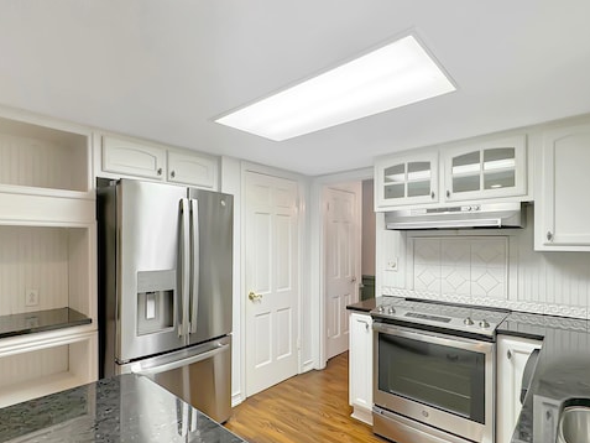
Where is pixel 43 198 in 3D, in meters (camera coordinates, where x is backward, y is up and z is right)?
(-1.98, 0.13, -1.42)

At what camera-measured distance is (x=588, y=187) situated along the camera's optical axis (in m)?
2.04

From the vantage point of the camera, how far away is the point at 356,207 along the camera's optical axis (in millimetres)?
4531

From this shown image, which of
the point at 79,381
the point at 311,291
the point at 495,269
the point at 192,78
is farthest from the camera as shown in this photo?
the point at 311,291

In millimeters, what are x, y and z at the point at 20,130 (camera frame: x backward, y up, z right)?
(-2156, 551, -1679)

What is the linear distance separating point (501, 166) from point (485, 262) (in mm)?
731

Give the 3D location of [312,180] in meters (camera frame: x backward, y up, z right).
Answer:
(-3.86, 0.44, 0.18)

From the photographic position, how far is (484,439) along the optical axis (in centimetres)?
207

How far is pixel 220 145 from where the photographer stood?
263 centimetres

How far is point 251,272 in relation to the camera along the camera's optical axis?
3.16 m

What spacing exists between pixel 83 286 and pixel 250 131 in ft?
4.78

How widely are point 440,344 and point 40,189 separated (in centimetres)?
255

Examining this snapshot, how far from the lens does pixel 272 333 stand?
11.0 feet

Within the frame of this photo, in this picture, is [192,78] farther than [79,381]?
No

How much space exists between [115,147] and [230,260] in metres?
1.10

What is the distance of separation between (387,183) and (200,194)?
1.46 metres

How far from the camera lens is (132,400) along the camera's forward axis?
1.07 meters

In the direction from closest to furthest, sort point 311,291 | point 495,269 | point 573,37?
1. point 573,37
2. point 495,269
3. point 311,291

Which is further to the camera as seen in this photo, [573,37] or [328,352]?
[328,352]

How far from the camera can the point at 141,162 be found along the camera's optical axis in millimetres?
2468

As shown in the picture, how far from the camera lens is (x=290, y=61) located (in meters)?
1.41

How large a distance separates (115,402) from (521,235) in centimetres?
261

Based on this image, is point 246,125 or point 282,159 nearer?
point 246,125
